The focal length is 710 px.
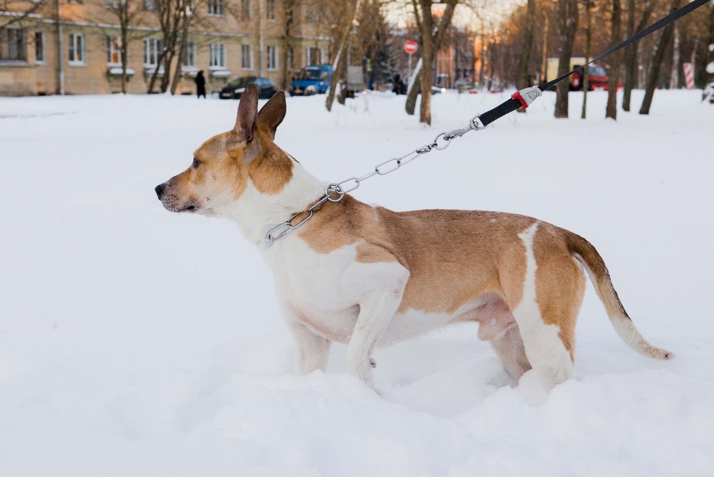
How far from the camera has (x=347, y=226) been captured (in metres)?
3.75

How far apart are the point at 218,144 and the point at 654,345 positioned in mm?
2911

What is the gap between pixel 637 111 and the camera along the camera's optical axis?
93.6ft

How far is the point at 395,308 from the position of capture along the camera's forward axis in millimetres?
3660

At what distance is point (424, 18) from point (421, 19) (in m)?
1.02

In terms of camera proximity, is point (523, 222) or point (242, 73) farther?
point (242, 73)

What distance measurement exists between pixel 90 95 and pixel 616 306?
44393mm

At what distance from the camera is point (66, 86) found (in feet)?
150

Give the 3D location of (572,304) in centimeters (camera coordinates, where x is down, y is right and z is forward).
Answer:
(34, 110, 366)

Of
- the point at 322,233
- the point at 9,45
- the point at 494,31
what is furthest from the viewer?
the point at 9,45

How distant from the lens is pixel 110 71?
47.9 metres

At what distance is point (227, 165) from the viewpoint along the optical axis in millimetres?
3762

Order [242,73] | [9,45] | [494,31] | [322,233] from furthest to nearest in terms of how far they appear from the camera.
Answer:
[242,73] > [9,45] > [494,31] > [322,233]

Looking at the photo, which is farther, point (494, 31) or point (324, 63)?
point (324, 63)

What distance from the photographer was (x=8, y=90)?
43.1m

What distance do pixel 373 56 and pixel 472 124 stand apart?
189 feet

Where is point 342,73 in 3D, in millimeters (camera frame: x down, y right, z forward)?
(-9458, -847, 40938)

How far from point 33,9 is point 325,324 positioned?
37.0 meters

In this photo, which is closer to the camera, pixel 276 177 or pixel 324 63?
pixel 276 177

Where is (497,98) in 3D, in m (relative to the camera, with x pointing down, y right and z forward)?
(-7.81, 7.86, 39.88)

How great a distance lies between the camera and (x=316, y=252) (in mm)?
3617

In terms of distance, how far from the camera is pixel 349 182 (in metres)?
10.0

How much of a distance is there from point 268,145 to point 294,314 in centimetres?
91
